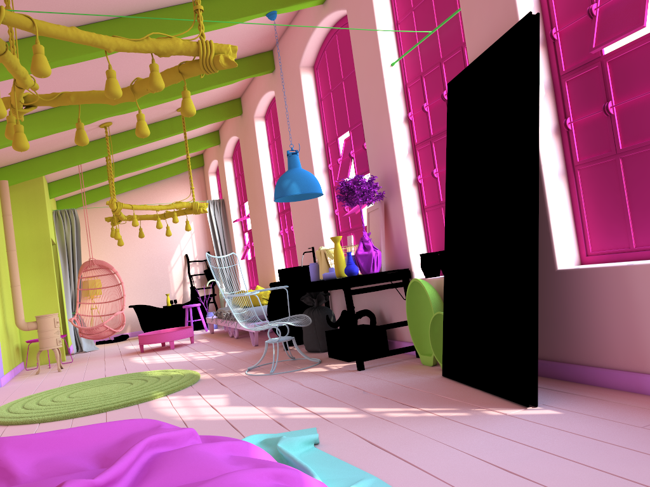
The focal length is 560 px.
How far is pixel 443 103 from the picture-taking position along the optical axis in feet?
15.7

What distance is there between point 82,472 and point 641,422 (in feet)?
7.80

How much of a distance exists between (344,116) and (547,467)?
504 centimetres

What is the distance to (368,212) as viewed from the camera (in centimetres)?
578

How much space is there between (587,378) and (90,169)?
32.3ft

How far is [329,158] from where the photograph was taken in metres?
7.12

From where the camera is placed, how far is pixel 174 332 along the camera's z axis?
8.88 meters

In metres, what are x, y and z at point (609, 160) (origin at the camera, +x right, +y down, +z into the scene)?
(1.69, -0.53, 3.34)

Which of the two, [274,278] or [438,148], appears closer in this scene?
[438,148]

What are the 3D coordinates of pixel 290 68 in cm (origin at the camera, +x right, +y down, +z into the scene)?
(-46, -241, 747)

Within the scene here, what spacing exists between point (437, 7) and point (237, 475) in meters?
4.32

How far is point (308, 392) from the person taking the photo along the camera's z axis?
4.26 metres

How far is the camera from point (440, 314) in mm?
4388

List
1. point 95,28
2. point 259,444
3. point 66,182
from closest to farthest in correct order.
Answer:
point 259,444
point 95,28
point 66,182

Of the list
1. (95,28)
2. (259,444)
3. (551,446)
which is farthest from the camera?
(95,28)

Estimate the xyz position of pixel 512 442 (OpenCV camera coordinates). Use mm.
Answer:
(857, 883, 2573)

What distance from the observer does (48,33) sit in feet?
10.2

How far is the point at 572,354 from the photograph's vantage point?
3.49 meters

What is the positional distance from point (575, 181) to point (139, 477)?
3.09 meters

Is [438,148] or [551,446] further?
[438,148]

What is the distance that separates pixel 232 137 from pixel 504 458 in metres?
9.43

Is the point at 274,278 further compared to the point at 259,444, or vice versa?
the point at 274,278

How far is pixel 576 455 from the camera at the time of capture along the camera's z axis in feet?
7.61
